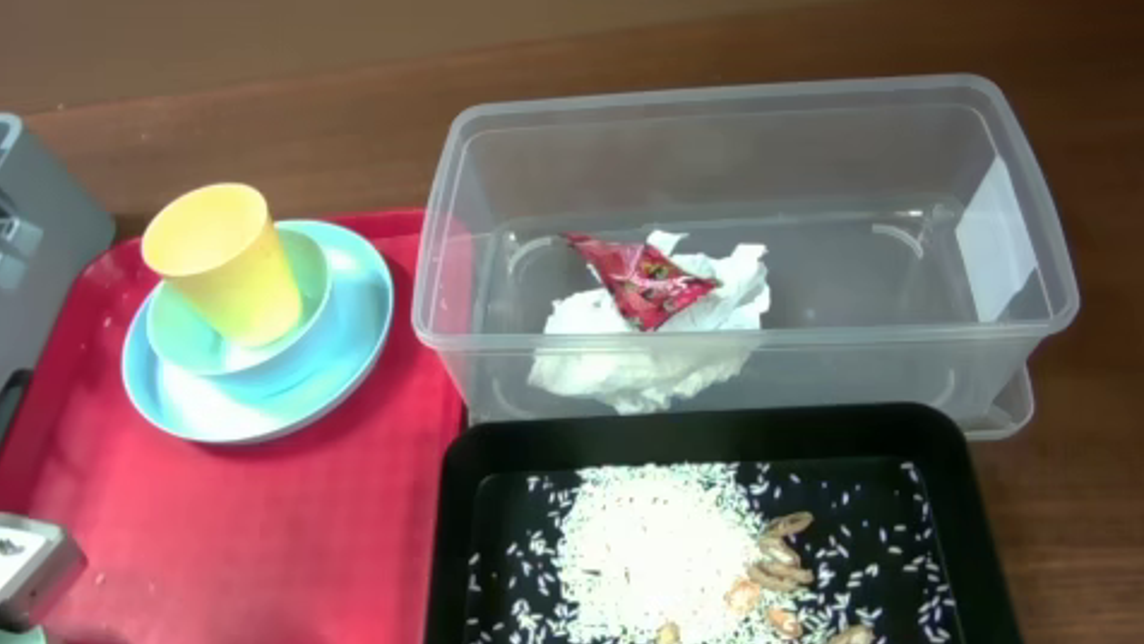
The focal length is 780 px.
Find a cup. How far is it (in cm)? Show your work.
Location: (212, 248)
Opposite edges: (192, 305), (272, 221)
Apparent size = √((272 − 192)² + (305 − 221)²) = 116 px
Physical size ≈ 7.2 cm
Depth = focal length × physical size ÷ apparent size = 780 × 7.2 ÷ 116 = 48.4 cm
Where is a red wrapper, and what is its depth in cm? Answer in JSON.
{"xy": [650, 284], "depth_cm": 45.3}
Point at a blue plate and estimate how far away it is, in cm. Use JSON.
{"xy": [179, 402], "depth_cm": 49.9}
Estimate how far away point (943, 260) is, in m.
0.480
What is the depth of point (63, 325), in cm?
54.4
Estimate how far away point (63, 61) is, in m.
0.689
